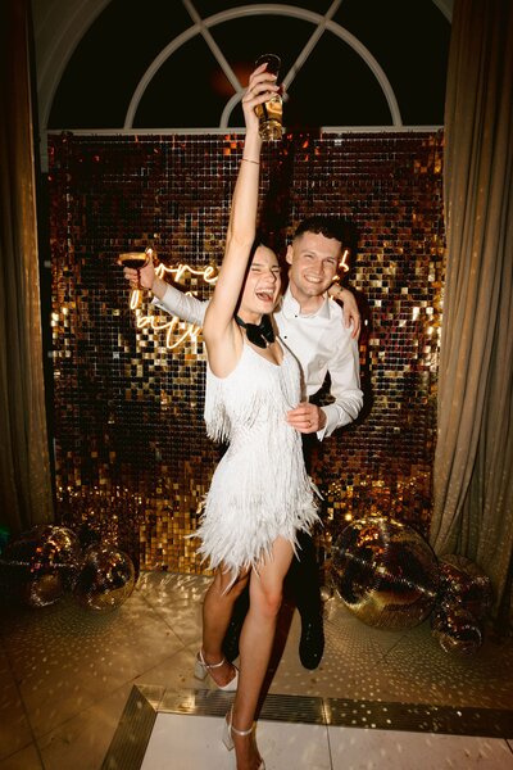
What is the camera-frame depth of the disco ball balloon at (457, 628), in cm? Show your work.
Edges: (453, 602), (453, 654)
Actual size across the line of sight ≈ 29.3 cm
Size in pixels = 654 − 602 = 52 px
Focal length ≈ 420 px
Depth = focal length × actual size / size in pixels = 420 × 29.3 / 52 = 236.7 cm
